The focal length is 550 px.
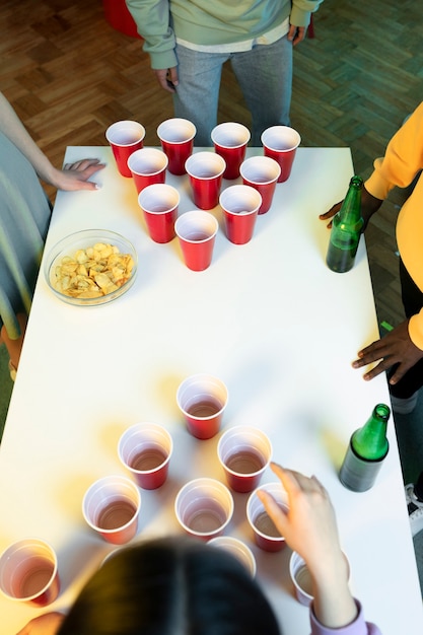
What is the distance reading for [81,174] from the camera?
4.48 feet

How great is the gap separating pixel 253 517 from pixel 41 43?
3.11 meters

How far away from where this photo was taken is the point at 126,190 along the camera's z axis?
1366 mm

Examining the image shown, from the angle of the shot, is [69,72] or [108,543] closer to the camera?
[108,543]

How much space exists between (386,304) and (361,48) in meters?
1.76

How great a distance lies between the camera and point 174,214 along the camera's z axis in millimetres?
1229

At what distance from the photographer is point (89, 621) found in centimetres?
57

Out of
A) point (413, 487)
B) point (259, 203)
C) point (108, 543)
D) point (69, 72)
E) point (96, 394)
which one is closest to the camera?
point (108, 543)

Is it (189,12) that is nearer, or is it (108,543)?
(108,543)

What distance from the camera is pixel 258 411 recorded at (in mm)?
996

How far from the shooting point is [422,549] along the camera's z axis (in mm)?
1525

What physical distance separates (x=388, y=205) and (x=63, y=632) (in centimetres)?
212

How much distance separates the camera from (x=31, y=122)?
8.87 feet

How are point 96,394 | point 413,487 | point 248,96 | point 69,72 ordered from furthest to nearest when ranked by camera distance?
point 69,72, point 248,96, point 413,487, point 96,394

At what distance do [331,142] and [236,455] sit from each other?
2021 mm

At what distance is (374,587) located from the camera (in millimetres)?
820

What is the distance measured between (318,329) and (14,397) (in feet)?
1.98

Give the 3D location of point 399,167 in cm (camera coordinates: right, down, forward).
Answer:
(41, -33, 120)

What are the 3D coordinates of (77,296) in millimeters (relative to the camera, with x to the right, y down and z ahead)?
(-280, -43, 1144)

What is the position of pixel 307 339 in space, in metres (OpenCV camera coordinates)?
(0.19, 0.04, 1.09)

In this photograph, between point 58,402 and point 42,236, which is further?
point 42,236

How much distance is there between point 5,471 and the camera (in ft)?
3.09

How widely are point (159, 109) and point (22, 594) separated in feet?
7.87
